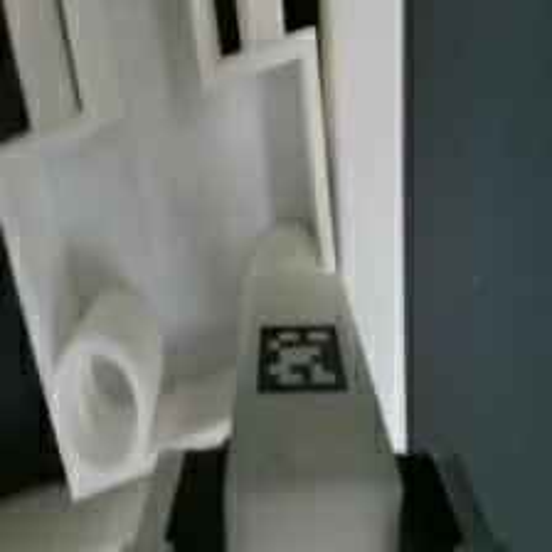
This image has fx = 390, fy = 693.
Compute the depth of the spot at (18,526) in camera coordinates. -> Depth: 16.9 cm.
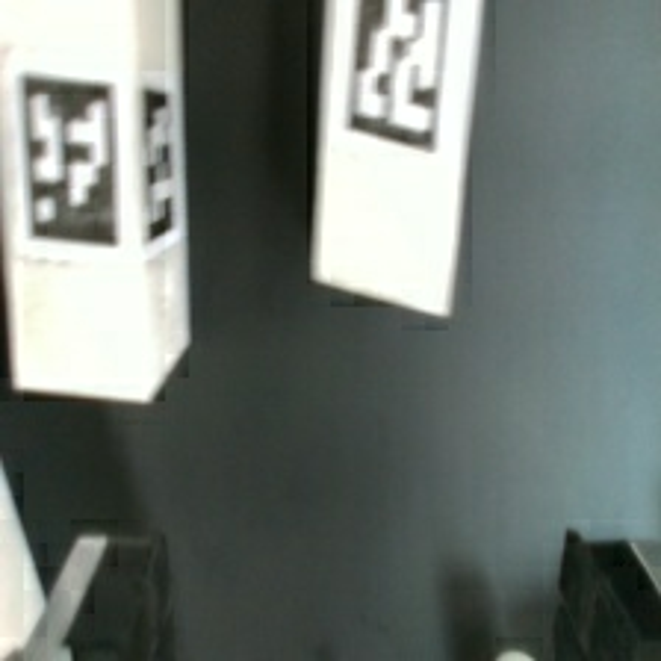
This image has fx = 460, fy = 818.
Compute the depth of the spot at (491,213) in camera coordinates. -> Depth: 13.4 cm.
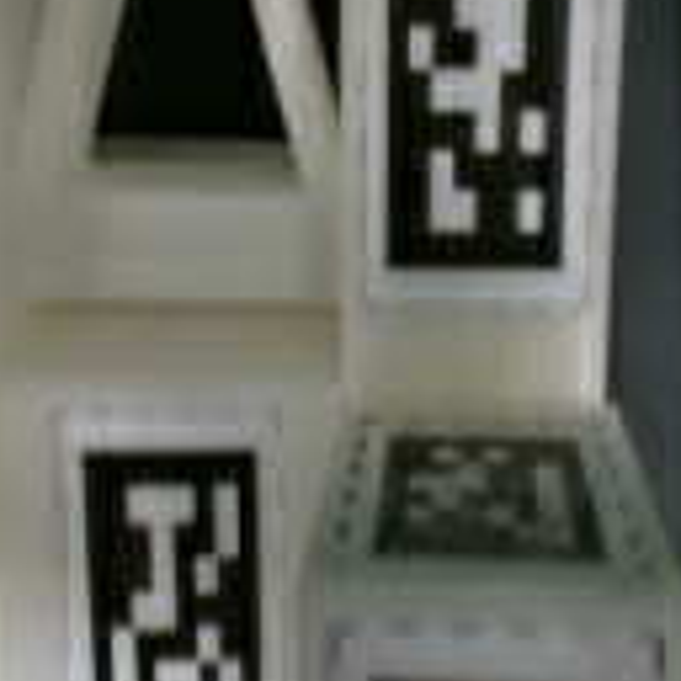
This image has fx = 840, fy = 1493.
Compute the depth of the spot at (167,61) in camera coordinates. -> Depth: 18.8 cm.
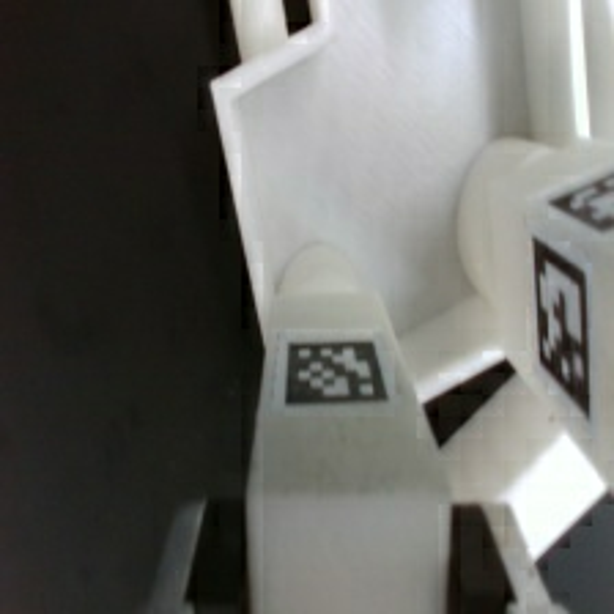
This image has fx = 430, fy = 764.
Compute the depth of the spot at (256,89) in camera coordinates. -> Depth: 14.5 cm.
